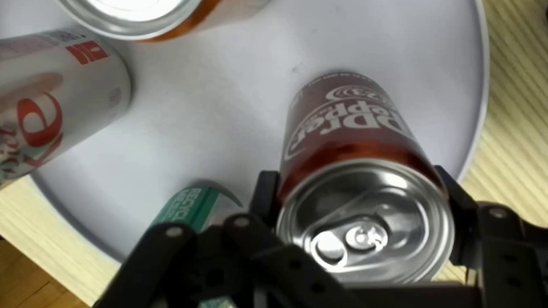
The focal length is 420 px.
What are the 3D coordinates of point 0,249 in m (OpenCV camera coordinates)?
(-0.868, 0.303, 1.324)

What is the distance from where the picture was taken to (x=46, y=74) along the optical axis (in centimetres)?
17.3

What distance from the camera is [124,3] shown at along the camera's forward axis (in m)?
0.11

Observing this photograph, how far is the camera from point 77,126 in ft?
0.62

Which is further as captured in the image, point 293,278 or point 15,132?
point 15,132

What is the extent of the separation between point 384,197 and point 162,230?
0.225 ft

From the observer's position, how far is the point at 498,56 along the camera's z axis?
7.95 inches

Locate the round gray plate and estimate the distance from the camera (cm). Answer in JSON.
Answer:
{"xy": [190, 110], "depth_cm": 23.6}

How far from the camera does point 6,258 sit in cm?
133.5

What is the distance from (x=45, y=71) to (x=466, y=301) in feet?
0.57

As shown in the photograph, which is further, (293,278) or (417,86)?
(417,86)

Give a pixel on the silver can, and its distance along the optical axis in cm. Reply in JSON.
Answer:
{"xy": [21, 119], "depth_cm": 15.6}

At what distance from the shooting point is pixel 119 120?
0.803 feet

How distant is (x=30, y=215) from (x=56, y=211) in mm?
46

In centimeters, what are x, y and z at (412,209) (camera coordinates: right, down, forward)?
(4.4, 1.8, 13.3)

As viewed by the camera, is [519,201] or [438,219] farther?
[519,201]

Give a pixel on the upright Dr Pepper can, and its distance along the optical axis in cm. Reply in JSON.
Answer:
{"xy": [354, 133], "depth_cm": 14.5}

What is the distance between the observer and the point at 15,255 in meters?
1.32

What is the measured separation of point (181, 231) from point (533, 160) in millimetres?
194

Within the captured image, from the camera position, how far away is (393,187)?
0.432 feet
